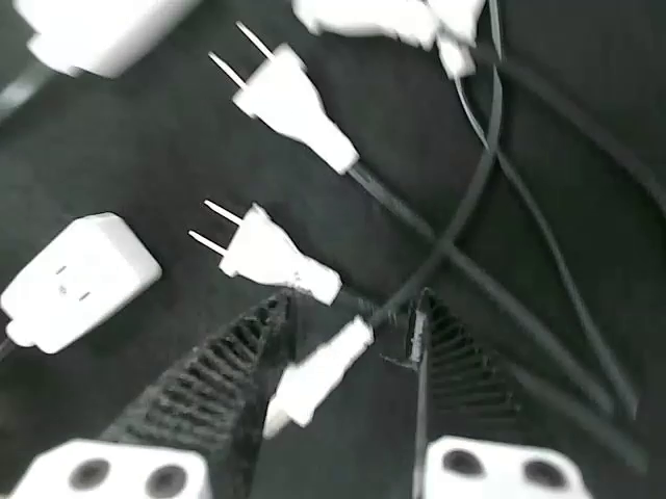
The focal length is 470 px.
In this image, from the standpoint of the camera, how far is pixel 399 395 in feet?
0.568

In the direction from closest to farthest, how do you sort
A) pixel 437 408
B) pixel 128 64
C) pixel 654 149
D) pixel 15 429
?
pixel 437 408 < pixel 654 149 < pixel 128 64 < pixel 15 429

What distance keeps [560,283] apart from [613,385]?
40 mm

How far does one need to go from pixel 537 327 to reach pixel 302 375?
8.5 centimetres

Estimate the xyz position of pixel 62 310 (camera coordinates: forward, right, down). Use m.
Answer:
(0.168, -0.093, 0.024)

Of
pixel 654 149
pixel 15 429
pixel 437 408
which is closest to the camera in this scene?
pixel 437 408

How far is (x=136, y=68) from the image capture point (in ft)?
0.543

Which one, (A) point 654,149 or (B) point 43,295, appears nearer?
(A) point 654,149

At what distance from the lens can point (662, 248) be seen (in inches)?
5.89

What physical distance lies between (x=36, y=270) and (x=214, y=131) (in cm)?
7.9

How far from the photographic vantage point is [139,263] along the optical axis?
166mm

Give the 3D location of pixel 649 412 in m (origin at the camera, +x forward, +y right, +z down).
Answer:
(0.160, 0.110, 0.058)

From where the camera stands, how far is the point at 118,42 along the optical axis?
154mm

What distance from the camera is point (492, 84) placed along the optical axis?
149 mm

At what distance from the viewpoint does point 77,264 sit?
163mm

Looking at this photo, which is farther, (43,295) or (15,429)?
(15,429)

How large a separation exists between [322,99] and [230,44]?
36 millimetres

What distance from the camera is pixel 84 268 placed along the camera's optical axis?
0.163 meters

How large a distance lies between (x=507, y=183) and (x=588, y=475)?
10.8cm

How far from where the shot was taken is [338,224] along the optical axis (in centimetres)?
16.5

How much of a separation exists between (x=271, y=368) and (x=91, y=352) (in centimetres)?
11.4

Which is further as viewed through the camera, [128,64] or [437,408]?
[128,64]

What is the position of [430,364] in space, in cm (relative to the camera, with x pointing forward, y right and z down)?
(10.0, 2.2, 2.6)
